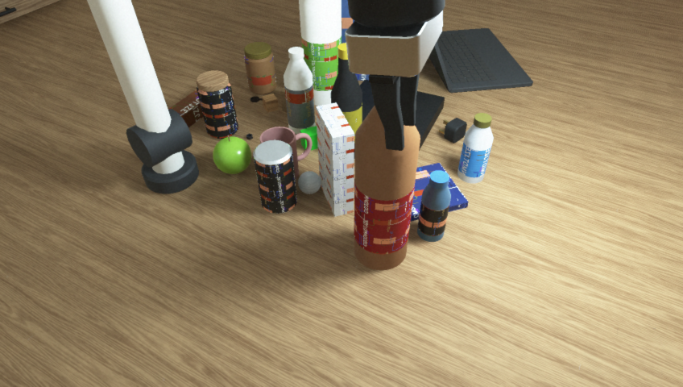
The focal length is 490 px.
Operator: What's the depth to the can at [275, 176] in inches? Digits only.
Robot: 32.0
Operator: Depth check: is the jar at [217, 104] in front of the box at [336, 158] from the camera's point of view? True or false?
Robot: False
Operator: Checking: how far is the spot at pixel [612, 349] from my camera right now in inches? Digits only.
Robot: 26.7
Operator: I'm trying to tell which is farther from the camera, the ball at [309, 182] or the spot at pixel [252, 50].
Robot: spot at pixel [252, 50]
